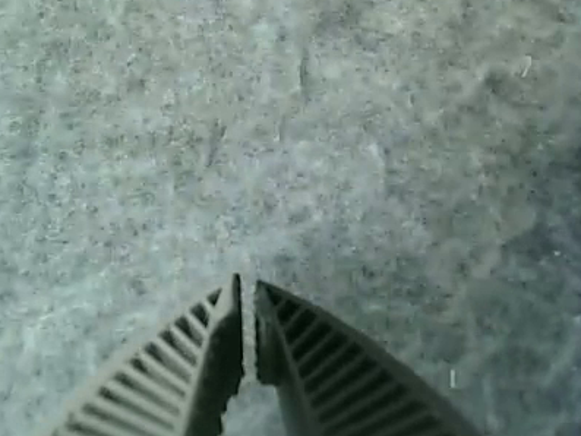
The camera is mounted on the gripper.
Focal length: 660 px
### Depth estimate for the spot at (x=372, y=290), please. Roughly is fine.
approximately 155 millimeters

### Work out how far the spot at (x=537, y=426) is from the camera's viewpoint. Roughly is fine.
approximately 147 millimeters

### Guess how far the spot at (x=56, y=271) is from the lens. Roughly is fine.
approximately 158 millimeters

